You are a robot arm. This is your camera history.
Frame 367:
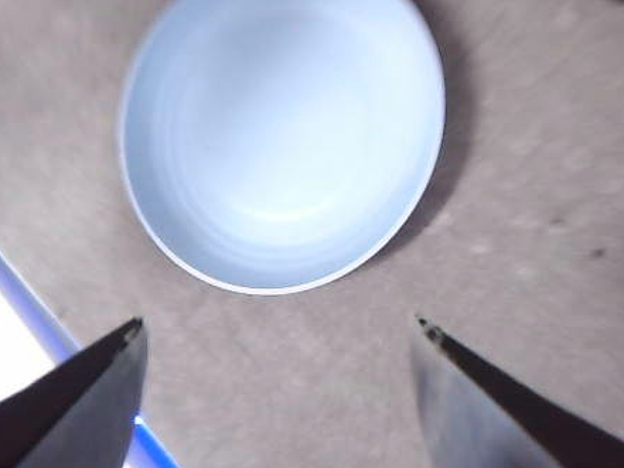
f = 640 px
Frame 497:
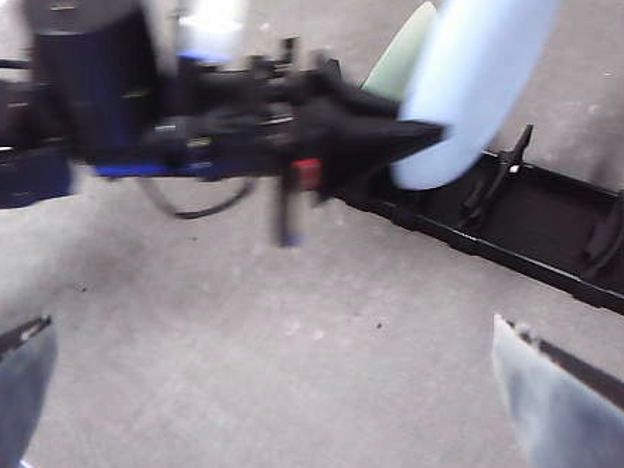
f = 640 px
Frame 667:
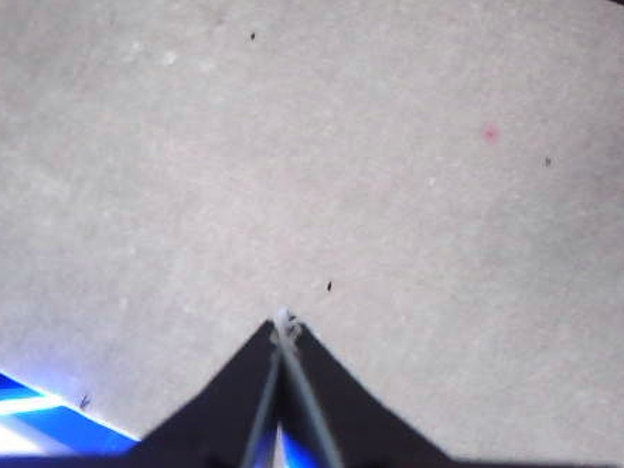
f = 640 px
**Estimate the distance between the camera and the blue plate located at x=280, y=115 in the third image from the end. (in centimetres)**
38.1

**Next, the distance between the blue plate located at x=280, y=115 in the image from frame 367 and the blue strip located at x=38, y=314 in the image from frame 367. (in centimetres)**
21.8

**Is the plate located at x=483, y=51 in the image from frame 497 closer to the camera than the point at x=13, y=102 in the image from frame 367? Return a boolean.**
true

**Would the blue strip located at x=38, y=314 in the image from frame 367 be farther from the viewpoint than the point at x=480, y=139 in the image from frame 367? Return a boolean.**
true

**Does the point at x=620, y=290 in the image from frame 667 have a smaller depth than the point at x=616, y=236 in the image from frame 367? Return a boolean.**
false

